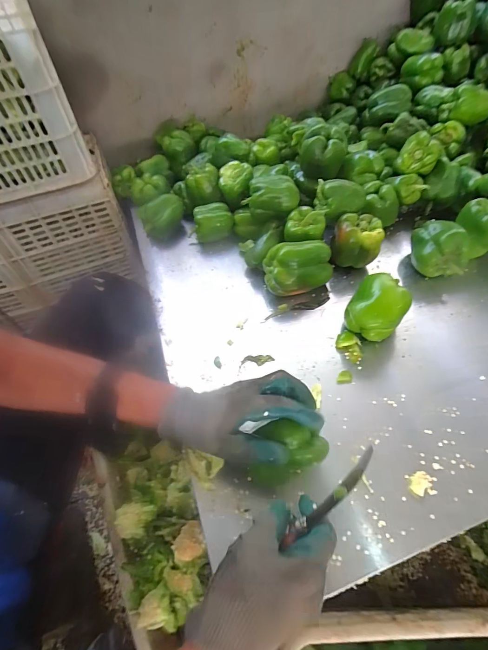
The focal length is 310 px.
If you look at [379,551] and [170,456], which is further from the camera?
[170,456]

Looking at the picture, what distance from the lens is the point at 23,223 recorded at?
2.351 ft

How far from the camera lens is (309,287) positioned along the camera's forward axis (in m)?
0.589

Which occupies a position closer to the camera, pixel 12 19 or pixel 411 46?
pixel 12 19

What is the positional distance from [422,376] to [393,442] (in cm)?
12.6

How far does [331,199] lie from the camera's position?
0.612m

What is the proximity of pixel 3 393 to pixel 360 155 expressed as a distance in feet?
2.602

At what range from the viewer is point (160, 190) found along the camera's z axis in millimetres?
769

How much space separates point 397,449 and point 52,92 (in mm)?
840

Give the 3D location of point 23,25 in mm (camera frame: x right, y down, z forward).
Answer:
(-363, -493, 513)

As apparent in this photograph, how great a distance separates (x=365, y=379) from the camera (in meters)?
0.496

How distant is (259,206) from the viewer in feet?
2.107

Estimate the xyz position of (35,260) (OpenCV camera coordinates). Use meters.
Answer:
(-0.523, -0.161, 0.784)

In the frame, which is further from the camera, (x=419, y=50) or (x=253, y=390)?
(x=419, y=50)

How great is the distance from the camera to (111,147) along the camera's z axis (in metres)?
1.059

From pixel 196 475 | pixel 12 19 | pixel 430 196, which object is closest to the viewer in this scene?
pixel 196 475

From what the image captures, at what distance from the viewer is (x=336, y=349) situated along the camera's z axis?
53.2 cm

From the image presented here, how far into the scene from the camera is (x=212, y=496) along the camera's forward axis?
1.325ft

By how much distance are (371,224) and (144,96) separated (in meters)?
0.938

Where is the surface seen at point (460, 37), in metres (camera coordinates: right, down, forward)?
(0.572, -0.761, 0.826)

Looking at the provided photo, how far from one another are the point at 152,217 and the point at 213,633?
0.698 metres

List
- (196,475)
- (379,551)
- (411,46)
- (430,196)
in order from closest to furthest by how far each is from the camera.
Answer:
(379,551), (196,475), (430,196), (411,46)

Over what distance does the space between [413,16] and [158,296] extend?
3.990 ft
